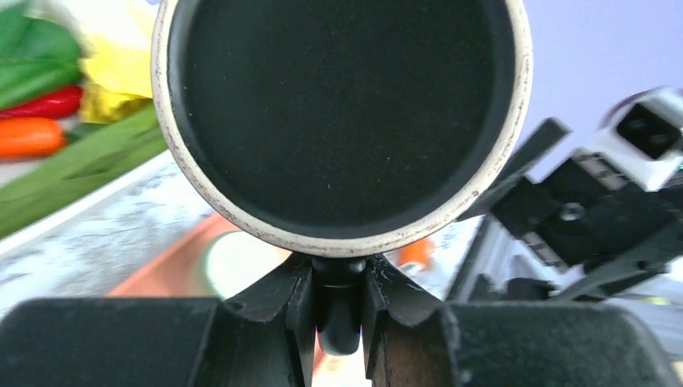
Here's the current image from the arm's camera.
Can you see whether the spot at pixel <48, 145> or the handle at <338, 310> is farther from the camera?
The spot at pixel <48, 145>
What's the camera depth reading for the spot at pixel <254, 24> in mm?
Roughly 90 mm
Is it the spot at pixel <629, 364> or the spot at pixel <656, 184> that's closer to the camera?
The spot at pixel <629, 364>
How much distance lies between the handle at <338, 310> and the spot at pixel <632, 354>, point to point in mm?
Roughly 90 mm
